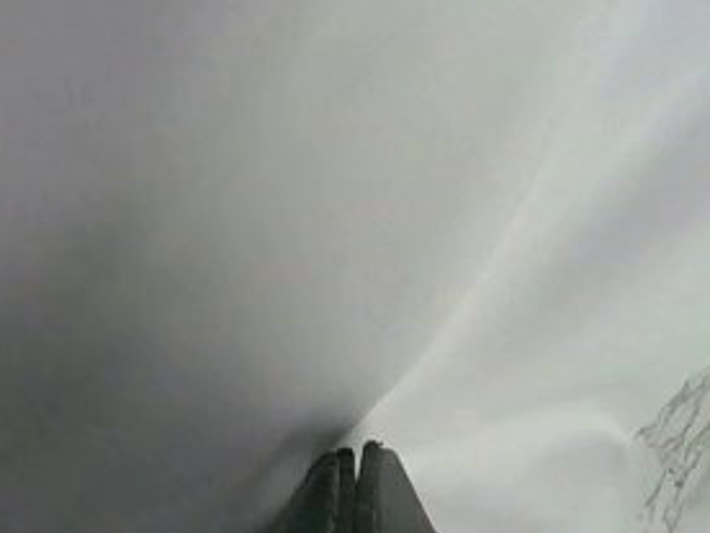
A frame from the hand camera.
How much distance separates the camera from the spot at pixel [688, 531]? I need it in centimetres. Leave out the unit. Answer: 36.4
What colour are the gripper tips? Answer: The gripper tips are black or very dark grey.
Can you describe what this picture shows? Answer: A close view of smooth, pale material, probably cloth, with soft folds fills most of the picture, and its left side is in shadow. The tips of a dark gripper reach in from the bottom, where a fold seems to start. A small area with thin, vein-like lines shows at the lower right.
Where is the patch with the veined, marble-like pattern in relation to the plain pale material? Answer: Beside it, at the lower right
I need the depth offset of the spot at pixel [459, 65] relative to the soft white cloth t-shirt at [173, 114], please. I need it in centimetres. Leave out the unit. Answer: 2.8
